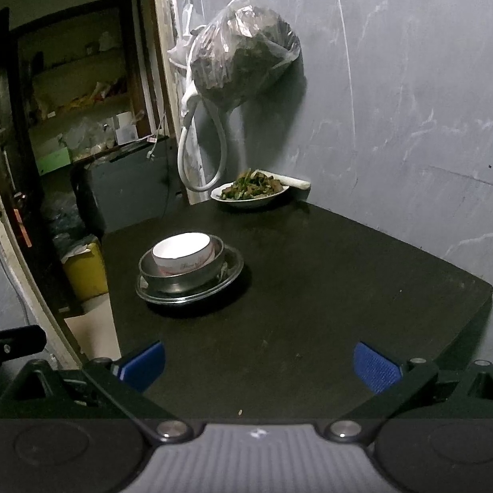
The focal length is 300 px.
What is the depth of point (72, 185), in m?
1.67
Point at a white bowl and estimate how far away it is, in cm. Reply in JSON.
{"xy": [185, 252], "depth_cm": 38.8}
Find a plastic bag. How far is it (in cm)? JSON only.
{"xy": [247, 46], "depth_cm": 47.6}
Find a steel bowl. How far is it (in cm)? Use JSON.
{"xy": [159, 283], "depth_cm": 37.5}
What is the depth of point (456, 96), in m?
0.30
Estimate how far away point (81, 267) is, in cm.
165.5
